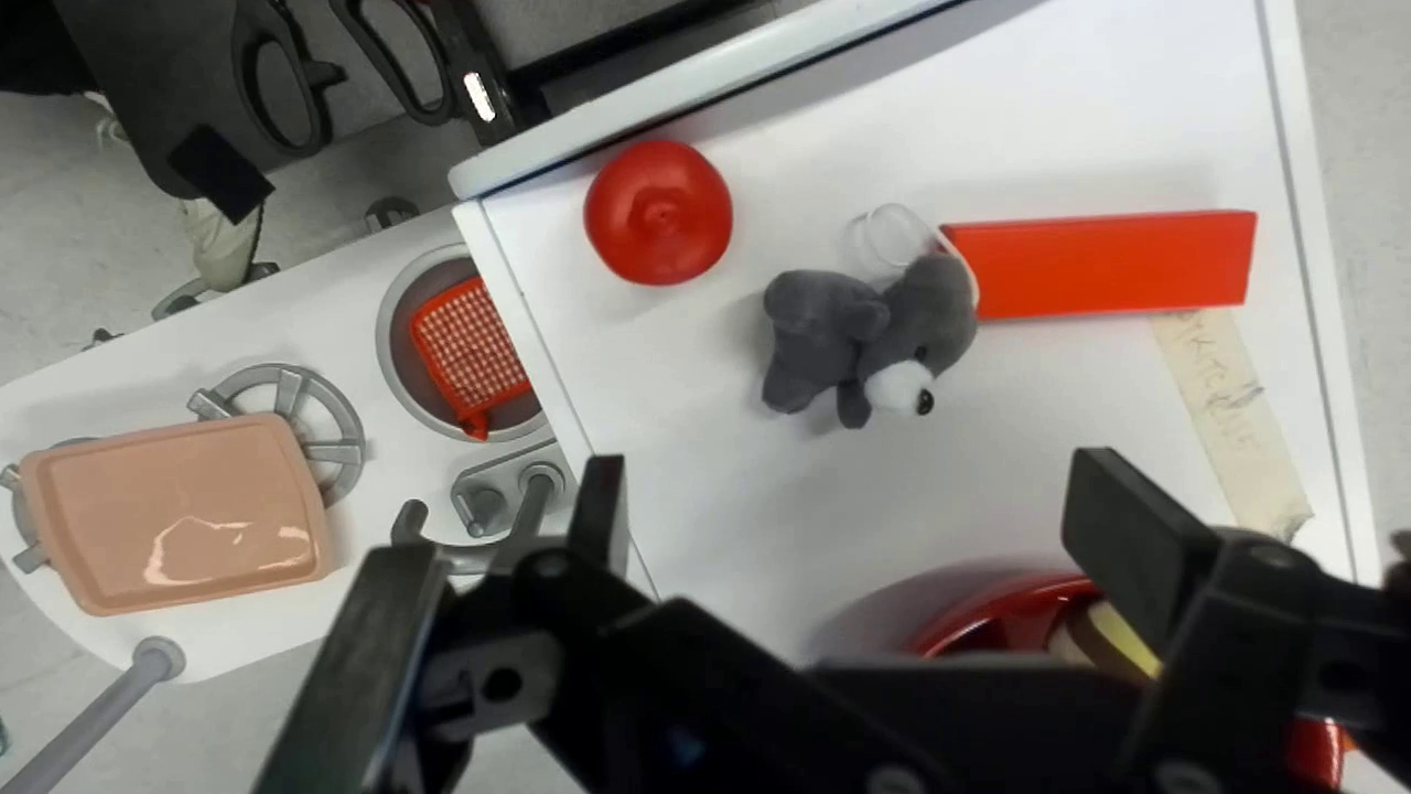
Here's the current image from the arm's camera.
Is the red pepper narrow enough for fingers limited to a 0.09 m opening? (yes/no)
Yes

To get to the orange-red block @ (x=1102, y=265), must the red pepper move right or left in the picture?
Right

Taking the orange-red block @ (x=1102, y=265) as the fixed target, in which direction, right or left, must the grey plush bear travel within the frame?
Right

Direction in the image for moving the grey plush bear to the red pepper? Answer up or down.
Up

